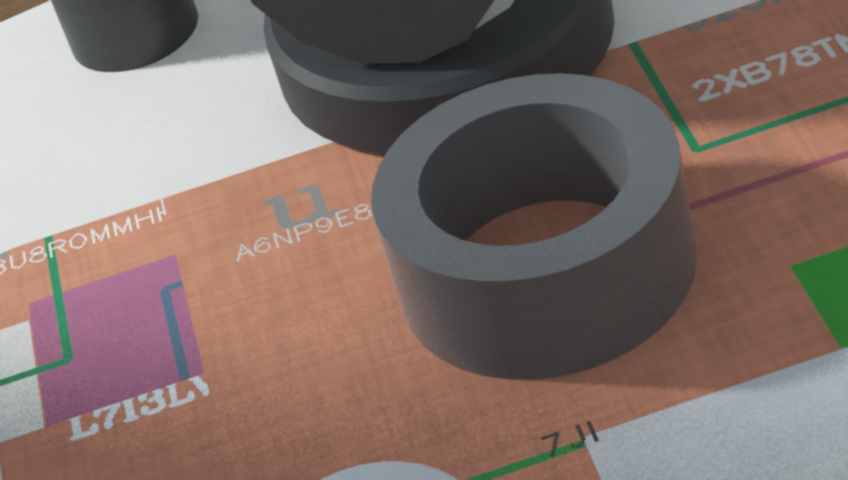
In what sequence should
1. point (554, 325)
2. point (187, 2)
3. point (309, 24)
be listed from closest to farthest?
point (554, 325)
point (309, 24)
point (187, 2)

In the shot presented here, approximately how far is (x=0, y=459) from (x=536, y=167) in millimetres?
224

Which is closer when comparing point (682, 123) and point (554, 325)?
point (554, 325)

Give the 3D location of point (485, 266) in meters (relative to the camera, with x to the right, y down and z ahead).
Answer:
(0.021, 0.009, 0.675)

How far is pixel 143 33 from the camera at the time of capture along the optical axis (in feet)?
2.898

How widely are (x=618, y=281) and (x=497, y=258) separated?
4.2cm

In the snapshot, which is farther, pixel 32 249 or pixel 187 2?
pixel 187 2

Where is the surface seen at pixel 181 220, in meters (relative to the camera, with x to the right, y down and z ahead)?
(-0.097, -0.008, 0.806)

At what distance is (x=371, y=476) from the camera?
551 millimetres

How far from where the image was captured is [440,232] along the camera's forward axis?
2.273 ft

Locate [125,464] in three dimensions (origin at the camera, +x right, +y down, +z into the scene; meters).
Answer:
(-0.105, 0.079, 0.711)

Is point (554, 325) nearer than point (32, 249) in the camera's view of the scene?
Yes

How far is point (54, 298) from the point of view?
0.787 m

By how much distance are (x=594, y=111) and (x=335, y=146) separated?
137mm

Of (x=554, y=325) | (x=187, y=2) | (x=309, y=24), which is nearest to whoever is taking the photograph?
(x=554, y=325)

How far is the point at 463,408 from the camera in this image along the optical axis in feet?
2.283

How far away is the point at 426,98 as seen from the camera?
0.780 m

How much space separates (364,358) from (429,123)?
9.0 cm

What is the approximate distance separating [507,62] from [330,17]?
71mm

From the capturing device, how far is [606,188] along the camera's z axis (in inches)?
29.48

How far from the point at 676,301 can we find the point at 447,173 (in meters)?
0.098

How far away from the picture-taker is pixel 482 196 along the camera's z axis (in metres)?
0.757

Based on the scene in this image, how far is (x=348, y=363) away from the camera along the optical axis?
0.725 metres
